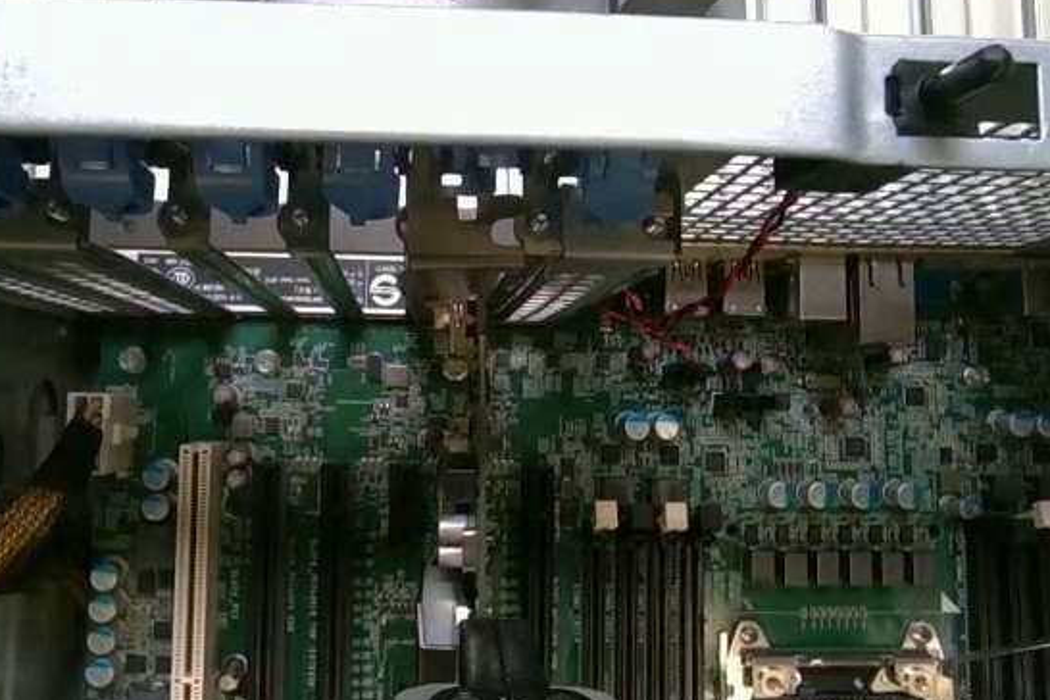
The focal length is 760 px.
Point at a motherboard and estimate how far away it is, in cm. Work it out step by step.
Position in the image: (725, 520)
Opposite edges: (94, 520), (967, 540)
Apparent span = sqrt((967 - 94)^2 + (540 - 520)^2) = 873 px
True span ≈ 27.5 cm
Distance = focal length * true span / apparent span = 760 * 27.5 / 873 = 23.9 cm
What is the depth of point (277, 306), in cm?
21.4
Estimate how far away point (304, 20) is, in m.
0.088
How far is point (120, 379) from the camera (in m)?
0.235
